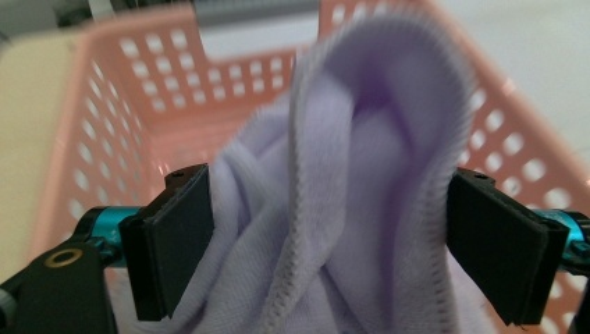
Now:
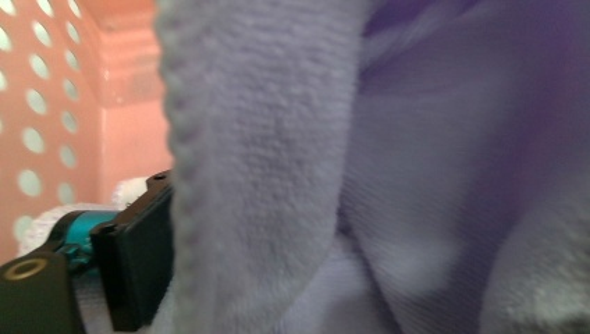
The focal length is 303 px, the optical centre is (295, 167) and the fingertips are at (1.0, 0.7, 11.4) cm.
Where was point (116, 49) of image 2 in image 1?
[160, 146]
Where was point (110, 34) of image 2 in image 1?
[157, 137]
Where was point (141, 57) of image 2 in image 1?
[177, 152]
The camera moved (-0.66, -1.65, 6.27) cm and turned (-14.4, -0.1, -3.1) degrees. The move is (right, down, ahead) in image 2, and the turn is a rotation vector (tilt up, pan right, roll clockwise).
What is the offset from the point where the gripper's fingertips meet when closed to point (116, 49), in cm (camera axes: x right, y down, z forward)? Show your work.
Same point in image 1: (160, 146)
Lens distortion: small
Without the rotation = (160, 146) rotated by (14.4, 0.1, 3.1) degrees = (157, 59)
Disparity in x = 157 - 116 = 41 px
Pixels from centre = 157 - 295 = -138 px
Depth = (focal length · move right - pixels from centre · move ahead) / disparity = (303 · (-0.66) - (-138) · 6.27) / 41 = (-199.98 - (-865.26)) / 41 = 665.28 / 41 = 16.2 cm
Right of the camera ≈ -9.7 cm
Down from the camera ≈ -6.4 cm
From the fingertips = (right, down, depth) - fingertips = (-9.7, -6.4, 16.2) - (1.0, 0.7, 11.4) = (-10.7, -7.1, 4.8) cm
Would closing now pinch that exact spot? no
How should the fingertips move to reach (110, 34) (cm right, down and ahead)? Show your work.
Same point in image 1: (157, 137)
Lens distortion: small
Without the rotation = (157, 137) rotated by (14.4, 0.1, 3.1) degrees = (153, 48)
Disparity in x = 153 - 110 = 43 px
Pixels from centre = 153 - 295 = -142 px
Depth = (focal length · move right - pixels from centre · move ahead) / disparity = (303 · (-0.66) - (-142) · 6.27) / 43 = (-199.98 - (-890.34)) / 43 = 690.36 / 43 = 16.1 cm
Right of the camera ≈ -10.0 cm
Down from the camera ≈ -7.1 cm
From the fingertips = (right, down, depth) - fingertips = (-10.0, -7.1, 16.1) - (1.0, 0.7, 11.4) = (-11.0, -7.8, 4.7) cm
Would closing now pinch that exact spot? no
